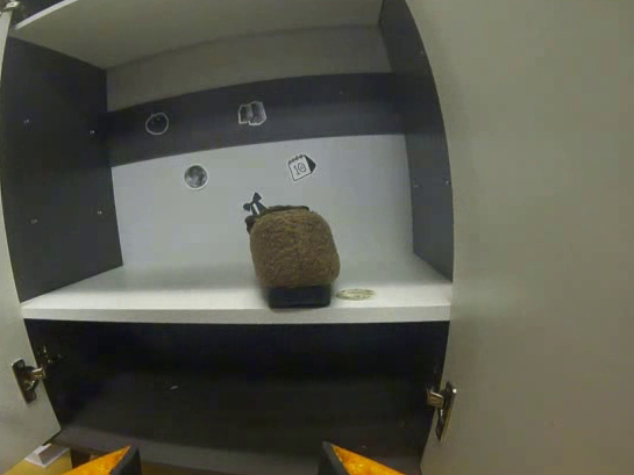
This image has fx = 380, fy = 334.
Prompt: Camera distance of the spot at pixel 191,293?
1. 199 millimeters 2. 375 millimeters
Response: 2

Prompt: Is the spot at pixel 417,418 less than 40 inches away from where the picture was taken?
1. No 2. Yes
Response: 2

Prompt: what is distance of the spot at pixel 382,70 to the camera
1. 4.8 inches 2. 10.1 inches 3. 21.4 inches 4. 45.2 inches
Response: 3

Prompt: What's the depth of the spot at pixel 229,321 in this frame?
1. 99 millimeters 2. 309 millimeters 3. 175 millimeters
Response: 2

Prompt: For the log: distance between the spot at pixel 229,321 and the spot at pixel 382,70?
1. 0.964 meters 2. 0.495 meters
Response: 2

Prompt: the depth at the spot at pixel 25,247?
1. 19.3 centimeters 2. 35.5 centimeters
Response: 2

